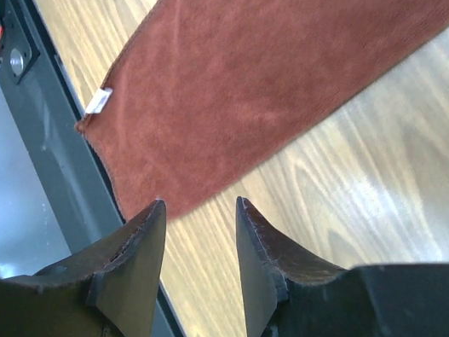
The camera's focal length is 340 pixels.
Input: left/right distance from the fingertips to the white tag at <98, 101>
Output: Around 10.1cm to the left.
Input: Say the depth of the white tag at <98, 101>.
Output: The camera is 31.5cm from the white tag at <98, 101>.
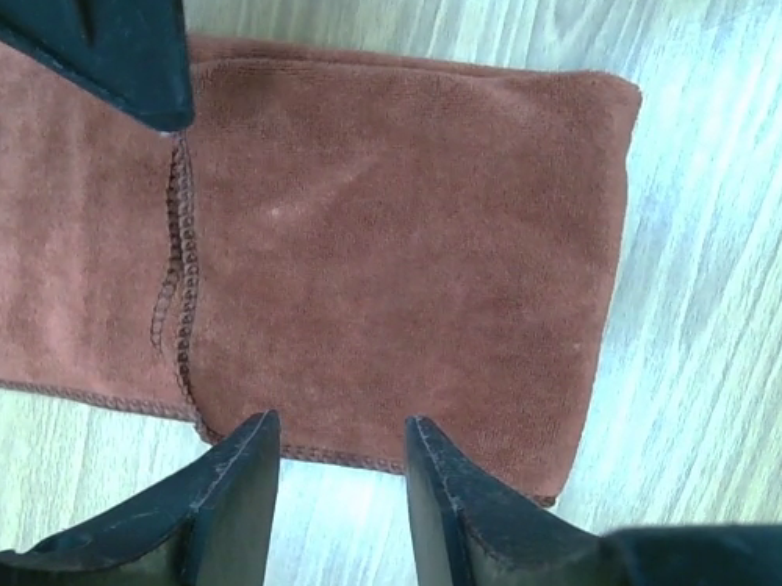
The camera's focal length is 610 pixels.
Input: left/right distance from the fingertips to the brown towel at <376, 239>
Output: Around 1.0cm to the right.
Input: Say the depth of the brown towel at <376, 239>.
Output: The camera is 22.0cm from the brown towel at <376, 239>.
